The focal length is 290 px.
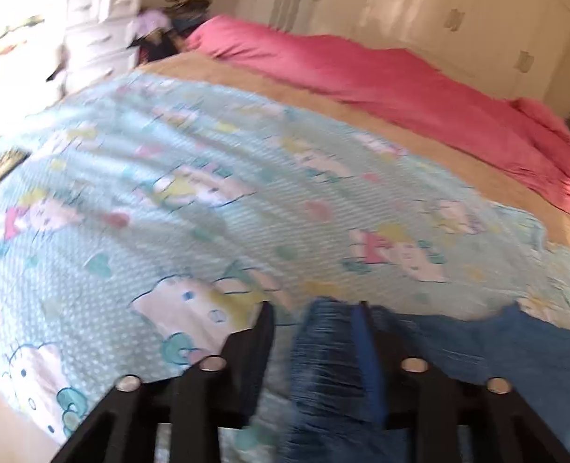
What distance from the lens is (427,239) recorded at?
13.01 inches

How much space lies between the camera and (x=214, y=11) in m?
2.184

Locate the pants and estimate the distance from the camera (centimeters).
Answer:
(332, 392), 12.6 centimeters

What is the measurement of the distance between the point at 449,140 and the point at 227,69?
62.3 centimetres

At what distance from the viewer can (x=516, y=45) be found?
1553 mm

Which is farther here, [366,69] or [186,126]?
[366,69]

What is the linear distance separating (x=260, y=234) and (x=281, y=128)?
0.244m

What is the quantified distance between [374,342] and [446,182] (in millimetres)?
471

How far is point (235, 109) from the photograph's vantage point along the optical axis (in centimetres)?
46.9

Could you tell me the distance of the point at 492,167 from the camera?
25.82 inches

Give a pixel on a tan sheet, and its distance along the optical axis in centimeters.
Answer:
(407, 127), 64.7 centimeters

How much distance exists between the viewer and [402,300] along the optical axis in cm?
25.2

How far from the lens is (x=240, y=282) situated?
0.227 m

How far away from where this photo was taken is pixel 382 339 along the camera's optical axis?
3.26 inches

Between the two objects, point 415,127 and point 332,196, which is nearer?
point 332,196

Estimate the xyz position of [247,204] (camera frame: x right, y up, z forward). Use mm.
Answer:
(-40, 29, 301)

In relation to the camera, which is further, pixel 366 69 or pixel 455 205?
pixel 366 69

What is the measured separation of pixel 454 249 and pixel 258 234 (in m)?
0.252

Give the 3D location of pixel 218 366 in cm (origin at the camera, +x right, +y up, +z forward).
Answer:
(-1.9, -3.7, 7.3)
